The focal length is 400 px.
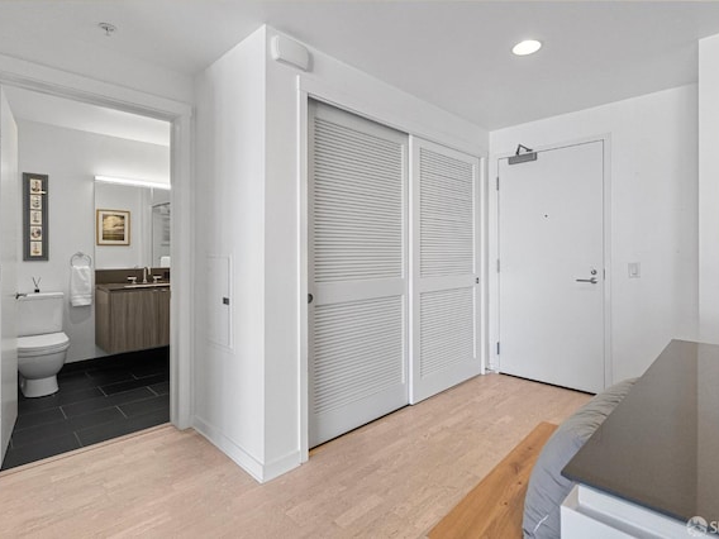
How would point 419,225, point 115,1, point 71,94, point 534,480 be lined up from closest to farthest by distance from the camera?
1. point 534,480
2. point 115,1
3. point 71,94
4. point 419,225

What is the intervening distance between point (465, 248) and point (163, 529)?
2911 millimetres

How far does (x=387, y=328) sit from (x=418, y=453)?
86 centimetres

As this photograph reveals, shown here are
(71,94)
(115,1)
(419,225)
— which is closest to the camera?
(115,1)

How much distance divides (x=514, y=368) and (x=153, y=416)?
303cm

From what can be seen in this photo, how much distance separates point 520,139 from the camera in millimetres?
3642

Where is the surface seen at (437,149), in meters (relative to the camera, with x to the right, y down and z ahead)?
(0.63, -0.97, 3.27)

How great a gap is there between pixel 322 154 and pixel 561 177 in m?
2.15

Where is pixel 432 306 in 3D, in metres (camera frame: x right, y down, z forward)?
(0.59, 0.30, 3.26)

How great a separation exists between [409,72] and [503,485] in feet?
7.80

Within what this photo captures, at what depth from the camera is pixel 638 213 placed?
3023mm

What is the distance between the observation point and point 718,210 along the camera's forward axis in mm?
2115

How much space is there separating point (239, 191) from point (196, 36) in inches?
32.9

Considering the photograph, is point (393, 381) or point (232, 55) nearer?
point (232, 55)

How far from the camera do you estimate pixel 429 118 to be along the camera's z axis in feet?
10.3

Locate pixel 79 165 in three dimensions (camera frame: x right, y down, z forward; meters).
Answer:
(-2.72, -1.02, 3.99)

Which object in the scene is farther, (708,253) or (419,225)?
(419,225)

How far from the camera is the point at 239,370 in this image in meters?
2.25

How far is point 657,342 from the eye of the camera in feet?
9.67

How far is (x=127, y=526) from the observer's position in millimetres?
1726

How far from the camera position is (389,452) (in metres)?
2.34

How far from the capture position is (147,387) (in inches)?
138

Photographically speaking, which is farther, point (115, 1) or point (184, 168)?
point (184, 168)
